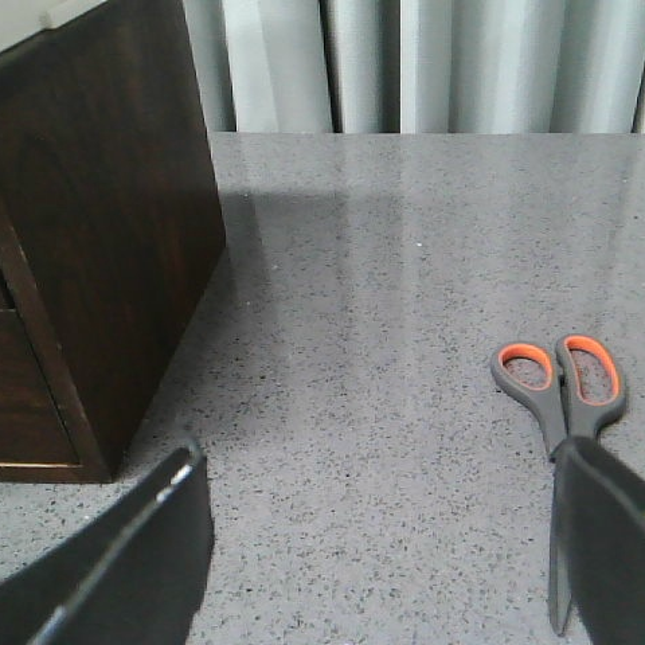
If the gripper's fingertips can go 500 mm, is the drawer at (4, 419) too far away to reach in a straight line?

No.

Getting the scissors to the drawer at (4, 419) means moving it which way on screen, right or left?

Left.

